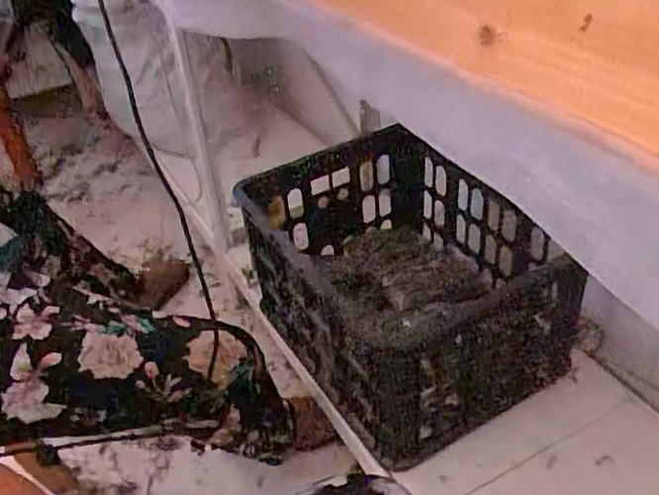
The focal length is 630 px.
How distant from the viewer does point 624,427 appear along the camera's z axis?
2.981 feet

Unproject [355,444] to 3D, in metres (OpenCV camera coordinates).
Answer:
(0.039, 0.291, 0.937)

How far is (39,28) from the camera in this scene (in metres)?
1.571

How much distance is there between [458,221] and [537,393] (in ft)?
1.052

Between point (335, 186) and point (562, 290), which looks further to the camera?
point (335, 186)

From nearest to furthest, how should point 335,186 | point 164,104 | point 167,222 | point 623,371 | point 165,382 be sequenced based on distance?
point 165,382
point 623,371
point 335,186
point 164,104
point 167,222

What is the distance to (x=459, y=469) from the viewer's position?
2.784ft

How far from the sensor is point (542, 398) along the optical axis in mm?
935

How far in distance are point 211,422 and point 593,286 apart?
1.890 feet

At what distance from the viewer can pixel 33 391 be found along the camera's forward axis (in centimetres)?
61.1

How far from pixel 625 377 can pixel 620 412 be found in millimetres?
76

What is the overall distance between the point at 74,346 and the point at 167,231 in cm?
112.1

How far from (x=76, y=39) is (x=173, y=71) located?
404mm

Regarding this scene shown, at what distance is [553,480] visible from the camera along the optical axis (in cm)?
83.9

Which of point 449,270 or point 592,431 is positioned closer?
point 592,431

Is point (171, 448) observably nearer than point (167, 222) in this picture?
Yes

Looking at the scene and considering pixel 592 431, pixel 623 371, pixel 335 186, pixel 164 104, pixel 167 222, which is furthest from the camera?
pixel 167 222

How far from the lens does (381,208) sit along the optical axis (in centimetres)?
122.2

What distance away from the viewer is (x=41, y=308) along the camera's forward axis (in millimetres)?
664

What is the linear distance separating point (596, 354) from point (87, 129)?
137.3cm

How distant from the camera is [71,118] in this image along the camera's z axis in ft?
5.552

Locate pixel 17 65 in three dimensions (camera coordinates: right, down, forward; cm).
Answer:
(-84.7, -49.2, 171.7)

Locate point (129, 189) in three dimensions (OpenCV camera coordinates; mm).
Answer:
(-542, -157, 1714)
